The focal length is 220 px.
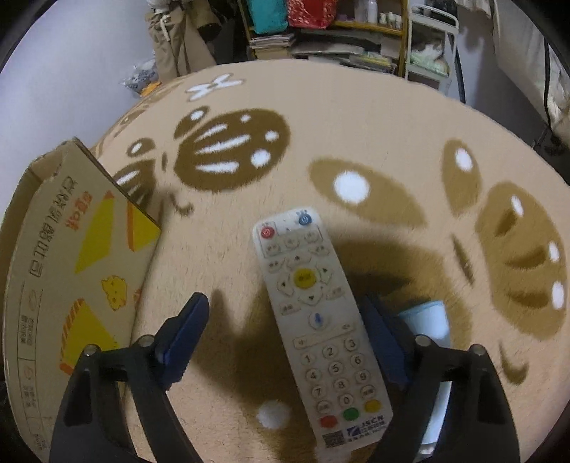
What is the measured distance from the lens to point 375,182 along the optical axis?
0.488ft

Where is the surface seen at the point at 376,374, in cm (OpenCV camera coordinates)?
(4.6, 6.8, 8.6)

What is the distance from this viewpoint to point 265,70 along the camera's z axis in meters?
0.27

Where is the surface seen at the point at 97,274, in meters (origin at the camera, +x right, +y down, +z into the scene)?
(-0.115, 0.023, 0.097)

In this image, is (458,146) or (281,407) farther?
(458,146)

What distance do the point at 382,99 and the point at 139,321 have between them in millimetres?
322

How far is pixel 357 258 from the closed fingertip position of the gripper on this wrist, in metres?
0.05

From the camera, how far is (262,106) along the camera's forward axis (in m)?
0.21

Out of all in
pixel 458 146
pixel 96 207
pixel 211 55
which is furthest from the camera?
pixel 211 55

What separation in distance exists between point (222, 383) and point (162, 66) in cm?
121.4

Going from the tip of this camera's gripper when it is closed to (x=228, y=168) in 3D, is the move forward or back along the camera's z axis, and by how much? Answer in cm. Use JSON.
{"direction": "forward", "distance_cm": 4.4}

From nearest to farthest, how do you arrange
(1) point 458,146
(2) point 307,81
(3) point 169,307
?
(3) point 169,307
(1) point 458,146
(2) point 307,81

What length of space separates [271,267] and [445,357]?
0.10m

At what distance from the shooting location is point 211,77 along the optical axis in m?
0.30

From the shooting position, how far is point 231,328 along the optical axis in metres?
0.12

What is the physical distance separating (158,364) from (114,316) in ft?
0.28

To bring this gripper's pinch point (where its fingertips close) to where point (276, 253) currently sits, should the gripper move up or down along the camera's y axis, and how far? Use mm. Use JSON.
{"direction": "up", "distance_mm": 27}

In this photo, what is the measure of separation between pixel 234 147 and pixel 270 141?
0.03 metres

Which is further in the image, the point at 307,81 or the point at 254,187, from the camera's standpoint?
the point at 307,81

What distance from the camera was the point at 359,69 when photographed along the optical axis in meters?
0.25

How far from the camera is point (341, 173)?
6.14 inches

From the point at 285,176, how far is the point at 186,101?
0.23m

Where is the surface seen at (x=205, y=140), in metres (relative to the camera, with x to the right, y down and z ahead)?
(-0.078, -0.096, 0.195)

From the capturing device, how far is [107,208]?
0.340 ft

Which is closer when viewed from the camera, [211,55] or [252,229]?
[252,229]

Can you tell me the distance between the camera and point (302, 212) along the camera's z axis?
0.13 meters

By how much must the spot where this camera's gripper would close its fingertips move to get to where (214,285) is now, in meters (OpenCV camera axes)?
(-0.045, -0.005, 0.004)
